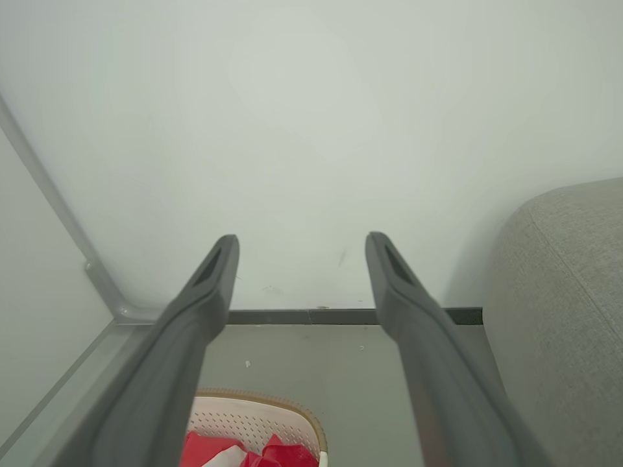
So how far away from us is point <402, 161> in this picture in cm?
51.8 centimeters

Depth to point <241, 107>, please. Answer in cm.
51.2 centimeters

farther from camera: point <15, 171> or point <80, 355>?
Point <80, 355>

Calculate the distance from point <15, 171> to point <241, 107>. Answer in cm.
50.3 centimeters

